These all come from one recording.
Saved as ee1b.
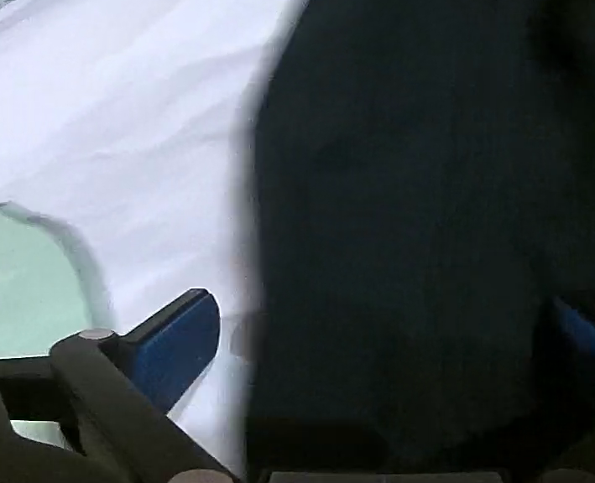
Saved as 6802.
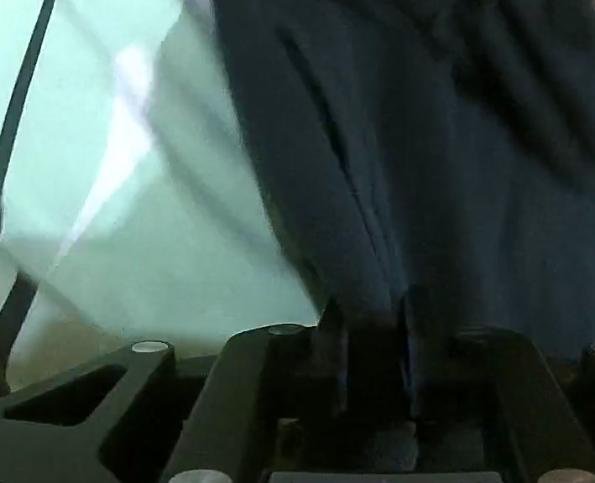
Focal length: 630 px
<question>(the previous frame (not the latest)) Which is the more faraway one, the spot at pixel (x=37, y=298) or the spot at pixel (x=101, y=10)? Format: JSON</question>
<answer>{"estimate": "spot at pixel (x=101, y=10)"}</answer>
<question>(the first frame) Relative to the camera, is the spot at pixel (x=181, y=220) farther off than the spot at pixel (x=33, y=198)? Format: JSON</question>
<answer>{"estimate": false}</answer>
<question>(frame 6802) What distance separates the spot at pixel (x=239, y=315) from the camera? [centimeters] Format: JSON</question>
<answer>{"estimate_cm": 16.2}</answer>
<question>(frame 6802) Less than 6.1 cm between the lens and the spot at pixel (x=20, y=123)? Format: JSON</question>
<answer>{"estimate": false}</answer>
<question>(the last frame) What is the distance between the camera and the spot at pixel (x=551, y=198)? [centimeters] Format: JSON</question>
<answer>{"estimate_cm": 31.2}</answer>
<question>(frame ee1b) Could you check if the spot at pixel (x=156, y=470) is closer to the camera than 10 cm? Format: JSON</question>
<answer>{"estimate": true}</answer>
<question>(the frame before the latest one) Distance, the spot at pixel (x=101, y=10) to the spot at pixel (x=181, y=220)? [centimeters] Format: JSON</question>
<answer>{"estimate_cm": 18.6}</answer>
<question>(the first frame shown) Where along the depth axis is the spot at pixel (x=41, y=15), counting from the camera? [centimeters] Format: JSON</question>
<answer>{"estimate_cm": 36.1}</answer>
